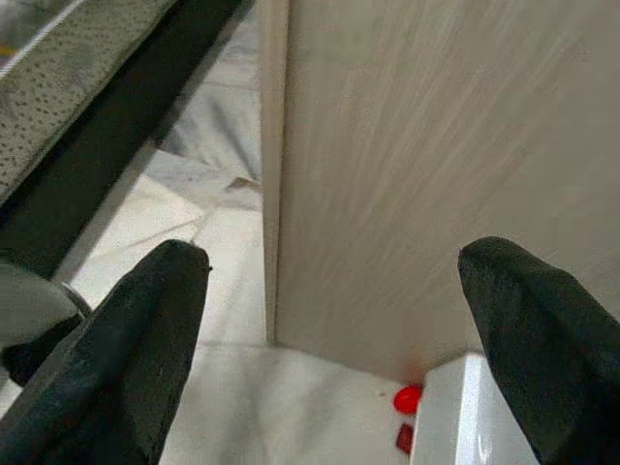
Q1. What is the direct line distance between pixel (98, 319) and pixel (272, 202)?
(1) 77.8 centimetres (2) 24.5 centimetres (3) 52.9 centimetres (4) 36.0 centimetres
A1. (2)

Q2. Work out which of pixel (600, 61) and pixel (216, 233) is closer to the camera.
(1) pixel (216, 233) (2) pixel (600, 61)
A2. (2)

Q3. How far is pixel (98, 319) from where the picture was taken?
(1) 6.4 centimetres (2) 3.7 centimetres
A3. (1)

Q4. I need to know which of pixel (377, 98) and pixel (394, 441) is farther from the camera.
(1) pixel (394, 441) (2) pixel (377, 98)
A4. (1)

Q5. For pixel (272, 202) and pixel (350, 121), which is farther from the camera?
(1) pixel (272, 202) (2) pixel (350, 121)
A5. (1)

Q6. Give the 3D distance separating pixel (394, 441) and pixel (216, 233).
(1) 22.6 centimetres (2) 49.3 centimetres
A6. (2)

